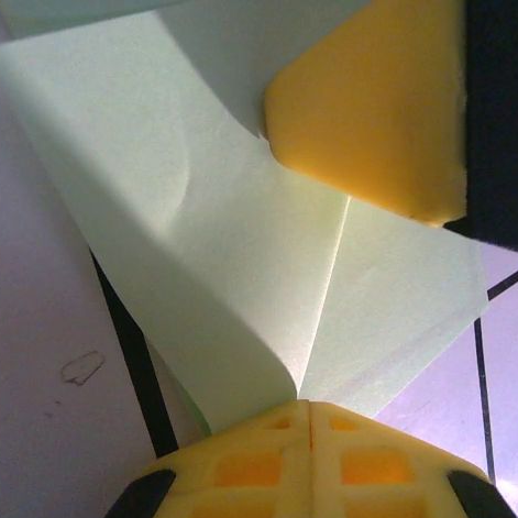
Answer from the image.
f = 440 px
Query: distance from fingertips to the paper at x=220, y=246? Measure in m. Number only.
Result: 0.043
